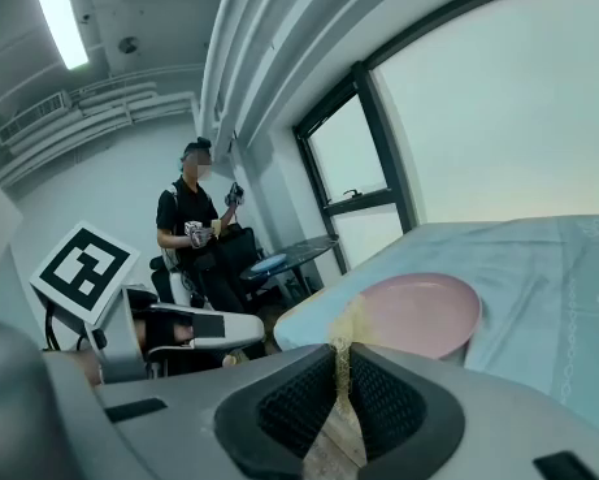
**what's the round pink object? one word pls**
Plate

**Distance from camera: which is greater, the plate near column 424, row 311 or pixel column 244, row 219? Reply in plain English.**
Farther: pixel column 244, row 219

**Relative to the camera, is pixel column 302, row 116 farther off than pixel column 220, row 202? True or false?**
False.

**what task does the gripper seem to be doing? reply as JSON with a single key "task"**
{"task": "brushing or wiping a plate with a bristly tool"}

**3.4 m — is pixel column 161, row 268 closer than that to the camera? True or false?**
True.

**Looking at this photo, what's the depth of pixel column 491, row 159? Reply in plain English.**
Depth: 0.61 m.

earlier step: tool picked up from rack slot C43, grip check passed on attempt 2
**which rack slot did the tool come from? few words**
Rack slot C43

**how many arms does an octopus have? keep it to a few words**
Eight arms

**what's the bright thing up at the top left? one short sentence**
It's a ceiling light.

